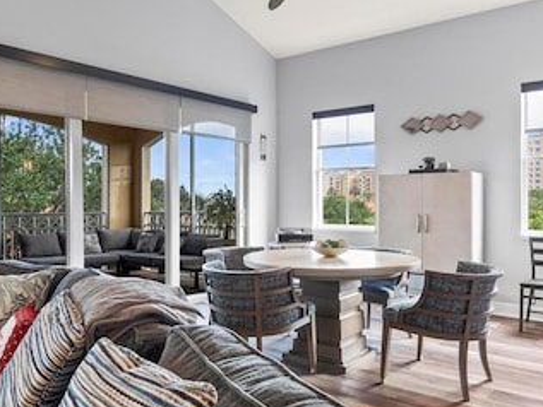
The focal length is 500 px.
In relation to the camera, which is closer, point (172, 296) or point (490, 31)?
point (172, 296)

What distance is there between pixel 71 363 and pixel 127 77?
381cm

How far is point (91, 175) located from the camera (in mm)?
5650

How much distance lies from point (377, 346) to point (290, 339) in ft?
2.32

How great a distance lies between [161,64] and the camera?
16.4 feet

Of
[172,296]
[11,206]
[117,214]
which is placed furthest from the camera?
[117,214]

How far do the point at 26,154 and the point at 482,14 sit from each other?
4855mm

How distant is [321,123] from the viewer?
21.1 ft

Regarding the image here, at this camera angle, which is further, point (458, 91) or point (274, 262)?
point (458, 91)

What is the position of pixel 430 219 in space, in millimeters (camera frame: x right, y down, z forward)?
(1605, 161, 5048)

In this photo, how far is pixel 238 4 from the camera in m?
5.51

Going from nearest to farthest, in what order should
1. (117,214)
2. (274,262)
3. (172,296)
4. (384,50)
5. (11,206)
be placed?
1. (172,296)
2. (274,262)
3. (11,206)
4. (384,50)
5. (117,214)

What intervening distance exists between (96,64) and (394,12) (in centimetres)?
314

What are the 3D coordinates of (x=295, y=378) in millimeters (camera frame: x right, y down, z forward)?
(43, 324, 923)

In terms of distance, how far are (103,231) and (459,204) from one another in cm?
446

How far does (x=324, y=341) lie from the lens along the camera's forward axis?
11.9 feet

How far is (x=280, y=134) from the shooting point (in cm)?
669

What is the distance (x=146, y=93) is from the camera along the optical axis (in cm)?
482

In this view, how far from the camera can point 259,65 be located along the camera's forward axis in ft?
20.9

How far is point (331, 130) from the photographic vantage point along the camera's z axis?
250 inches

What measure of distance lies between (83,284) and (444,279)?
208cm

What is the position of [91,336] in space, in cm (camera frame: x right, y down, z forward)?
(-48, 35, 132)

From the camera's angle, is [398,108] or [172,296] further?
[398,108]
